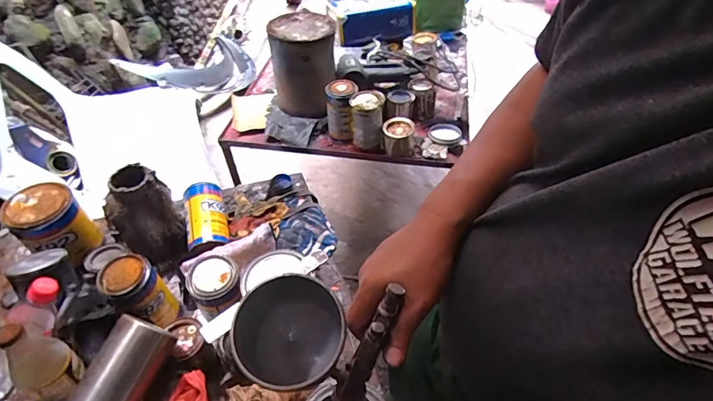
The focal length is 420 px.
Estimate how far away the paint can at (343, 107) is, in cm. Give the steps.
Endpoints: (343, 79), (336, 141)
True size ≈ 15.0 cm
Size in the image = √((343 - 336)² + (141 - 79)²) = 62 px
Distance = focal length · true size / size in the image = 420 · 15.0 / 62 = 101.6 cm
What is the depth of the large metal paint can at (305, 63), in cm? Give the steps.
Endpoints: (300, 10), (300, 117)
True size ≈ 26.1 cm
Size in the image = 117 - 10 = 107 px
Distance = focal length · true size / size in the image = 420 · 26.1 / 107 = 102.4 cm
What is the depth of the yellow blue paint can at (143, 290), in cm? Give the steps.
Endpoints: (111, 260), (168, 325)
True size ≈ 13.1 cm
Size in the image = √((168 - 111)² + (325 - 260)²) = 86 px
Distance = focal length · true size / size in the image = 420 · 13.1 / 86 = 64.0 cm
